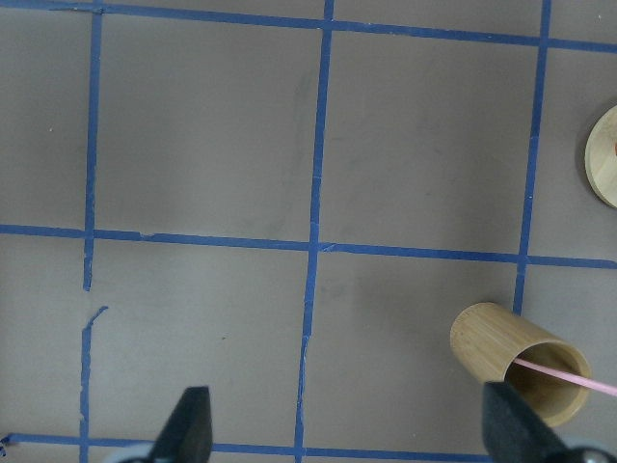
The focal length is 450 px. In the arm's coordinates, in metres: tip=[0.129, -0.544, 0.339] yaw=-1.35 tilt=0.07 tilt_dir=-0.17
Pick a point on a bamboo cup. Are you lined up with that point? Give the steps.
Bamboo cup: pixel (489, 337)
Where the gripper would land: (314, 274)
Error right in the image ≈ 0.167 m
Error up in the image ≈ -0.056 m
Image right, in the arm's axes = (cos(yaw), sin(yaw)) = (cos(-1.35), sin(-1.35)) = (0.219, -0.976)
Image up, in the arm's axes = (-sin(yaw), cos(yaw)) = (0.976, 0.219)
Move = error right × image right + error up × image up = 0.167 × (0.219, -0.976) + (-0.056) × (0.976, 0.219) = (-0.018, -0.175) m
Target = tip + move = (0.129, -0.544) + (-0.018, -0.175) = (0.111, -0.719) m
Length of the move = √((-0.018)² + (-0.175)²) = 0.176 m
Lined up (within 0.02 m)? 0.176 ≥ 0.02, so no
